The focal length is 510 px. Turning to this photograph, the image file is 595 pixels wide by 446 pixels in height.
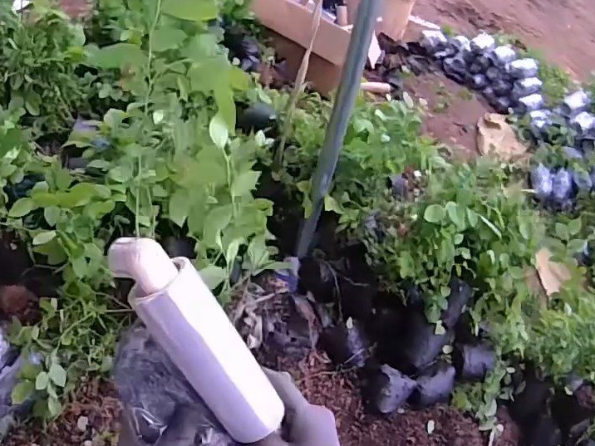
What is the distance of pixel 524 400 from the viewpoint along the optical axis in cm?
108.1

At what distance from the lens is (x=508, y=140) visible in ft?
6.264

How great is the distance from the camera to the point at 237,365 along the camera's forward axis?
366 mm

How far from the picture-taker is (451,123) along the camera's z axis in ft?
6.397

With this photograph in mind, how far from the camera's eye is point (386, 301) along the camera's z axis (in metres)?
1.030

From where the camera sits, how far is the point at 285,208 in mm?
1075

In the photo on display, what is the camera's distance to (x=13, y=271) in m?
0.810

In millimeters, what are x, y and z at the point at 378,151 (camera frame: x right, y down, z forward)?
(148, -130, 906)

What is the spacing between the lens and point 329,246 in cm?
105.8

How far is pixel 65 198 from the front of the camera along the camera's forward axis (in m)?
0.633
